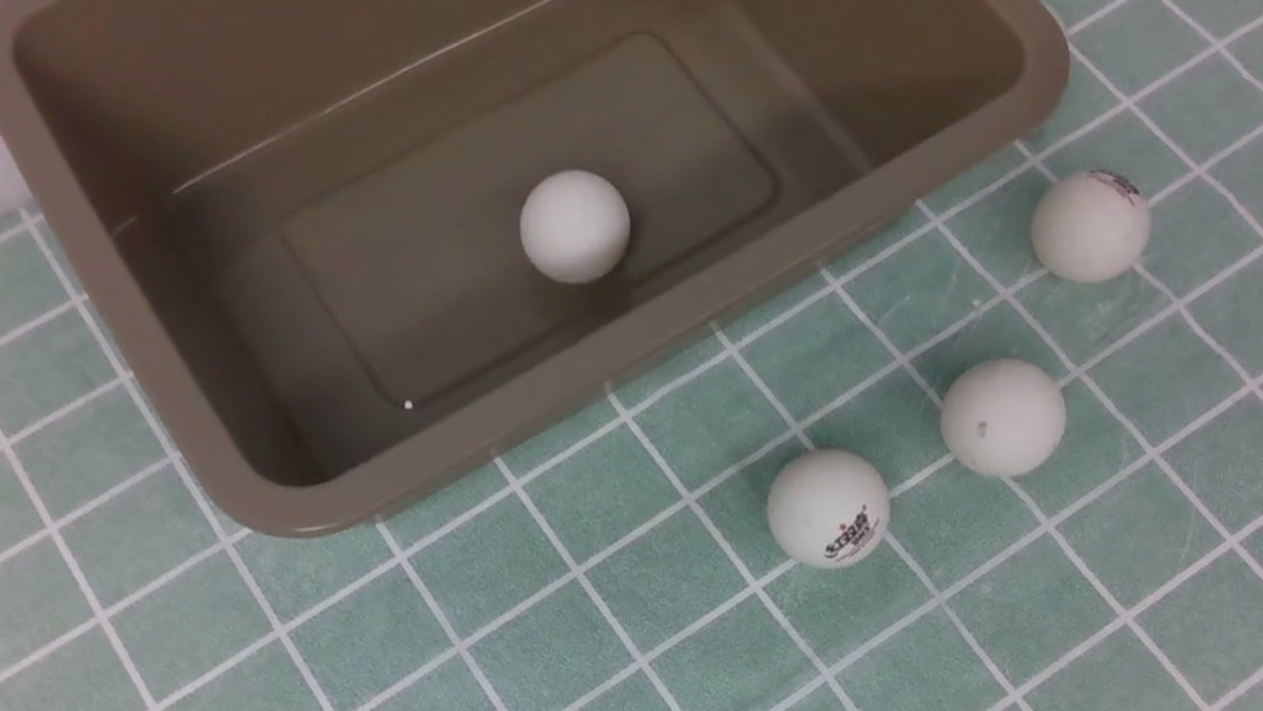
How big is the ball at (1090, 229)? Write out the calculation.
True span ~ 3.9 cm
Opposite edges: (1090, 170), (1090, 282)
Apparent span = 282 - 170 = 112 px
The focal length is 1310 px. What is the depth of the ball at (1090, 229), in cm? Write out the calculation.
Depth = focal length * true span / apparent span = 1310 * 3.9 / 112 = 45.6 cm
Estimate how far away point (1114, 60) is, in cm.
53.0
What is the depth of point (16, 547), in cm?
46.6
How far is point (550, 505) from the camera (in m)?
0.465
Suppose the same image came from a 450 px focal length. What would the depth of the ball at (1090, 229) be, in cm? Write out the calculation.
Depth = focal length * true span / apparent span = 450 * 3.9 / 112 = 15.7 cm
